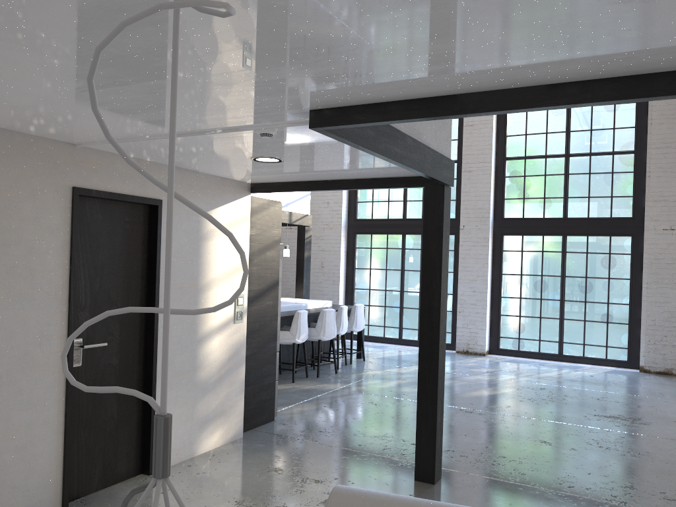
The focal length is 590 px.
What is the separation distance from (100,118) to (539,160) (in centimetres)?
1092

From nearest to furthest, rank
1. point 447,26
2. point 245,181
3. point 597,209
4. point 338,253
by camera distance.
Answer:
1. point 447,26
2. point 245,181
3. point 597,209
4. point 338,253

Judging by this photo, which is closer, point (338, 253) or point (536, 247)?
point (536, 247)

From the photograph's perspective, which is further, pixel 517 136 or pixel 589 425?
pixel 517 136

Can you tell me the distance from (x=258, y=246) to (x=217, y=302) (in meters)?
0.83

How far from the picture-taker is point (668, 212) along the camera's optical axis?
30.3 ft

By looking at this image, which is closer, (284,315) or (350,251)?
(284,315)

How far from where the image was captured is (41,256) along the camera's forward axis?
3.48 m

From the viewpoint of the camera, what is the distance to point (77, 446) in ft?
12.5

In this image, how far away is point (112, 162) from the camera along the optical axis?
3912 mm

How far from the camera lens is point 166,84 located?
7.63ft

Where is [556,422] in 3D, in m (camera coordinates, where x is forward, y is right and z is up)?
(6.15, 2.30, -1.68)

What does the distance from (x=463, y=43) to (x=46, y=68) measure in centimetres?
151

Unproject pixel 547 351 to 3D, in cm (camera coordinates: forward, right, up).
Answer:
(1038, 372, -158)

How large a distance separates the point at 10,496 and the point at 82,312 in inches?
44.4

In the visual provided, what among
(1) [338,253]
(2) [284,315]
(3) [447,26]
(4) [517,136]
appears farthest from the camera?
(1) [338,253]

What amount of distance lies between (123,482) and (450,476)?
7.84 ft

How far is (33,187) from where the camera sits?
342 centimetres

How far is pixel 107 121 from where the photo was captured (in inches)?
118

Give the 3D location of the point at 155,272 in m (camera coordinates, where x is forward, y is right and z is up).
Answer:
(4.27, -1.33, -0.08)

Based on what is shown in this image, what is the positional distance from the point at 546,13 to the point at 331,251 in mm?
10571

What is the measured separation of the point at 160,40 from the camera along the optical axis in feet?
6.07

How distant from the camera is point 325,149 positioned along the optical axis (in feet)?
11.7
